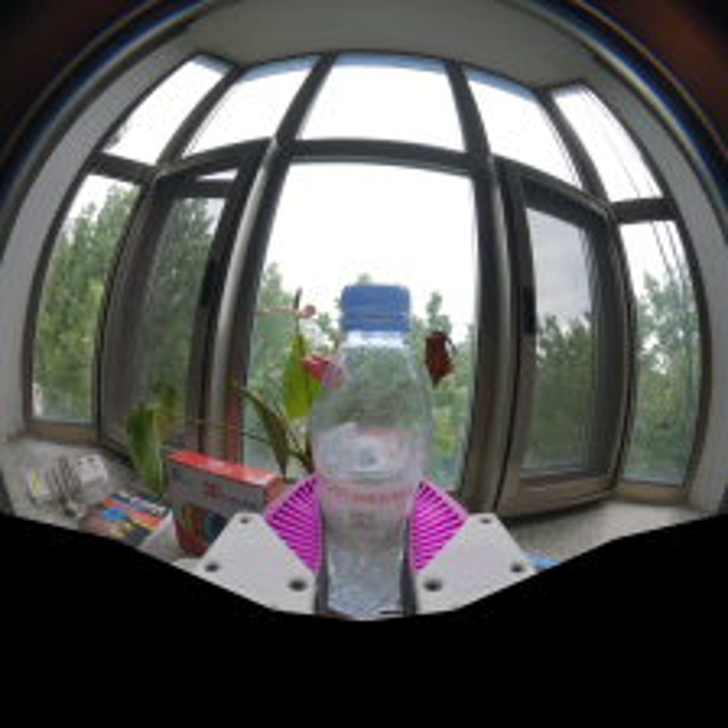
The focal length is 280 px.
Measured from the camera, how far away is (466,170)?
751 mm

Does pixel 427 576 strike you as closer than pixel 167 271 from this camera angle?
Yes

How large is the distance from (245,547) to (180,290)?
907 mm

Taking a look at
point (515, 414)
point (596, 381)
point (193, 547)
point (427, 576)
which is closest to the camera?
point (427, 576)

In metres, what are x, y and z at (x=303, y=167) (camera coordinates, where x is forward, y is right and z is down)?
(0.784, -0.207, -0.667)

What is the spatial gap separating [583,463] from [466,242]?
0.842 metres

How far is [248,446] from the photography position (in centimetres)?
72.3

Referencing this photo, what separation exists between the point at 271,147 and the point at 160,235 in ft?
1.656

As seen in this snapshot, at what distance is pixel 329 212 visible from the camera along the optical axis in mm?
769

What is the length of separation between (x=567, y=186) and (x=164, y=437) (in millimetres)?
1360

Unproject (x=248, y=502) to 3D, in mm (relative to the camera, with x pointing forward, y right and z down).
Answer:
(385, -184, 221)

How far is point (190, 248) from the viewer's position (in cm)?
74.9

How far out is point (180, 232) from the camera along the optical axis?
29.67 inches

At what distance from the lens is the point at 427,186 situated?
770 mm

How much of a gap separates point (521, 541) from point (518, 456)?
237 mm

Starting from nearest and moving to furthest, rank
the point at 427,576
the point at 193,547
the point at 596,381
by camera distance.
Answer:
the point at 427,576
the point at 193,547
the point at 596,381

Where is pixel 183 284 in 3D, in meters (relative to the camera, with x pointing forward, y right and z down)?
(0.741, -0.572, -0.249)

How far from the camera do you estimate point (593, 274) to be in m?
0.713

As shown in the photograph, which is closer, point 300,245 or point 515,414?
point 515,414

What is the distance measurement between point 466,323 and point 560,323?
32.1 centimetres

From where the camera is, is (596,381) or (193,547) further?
(596,381)

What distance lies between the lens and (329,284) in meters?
0.755

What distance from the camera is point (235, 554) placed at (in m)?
0.069
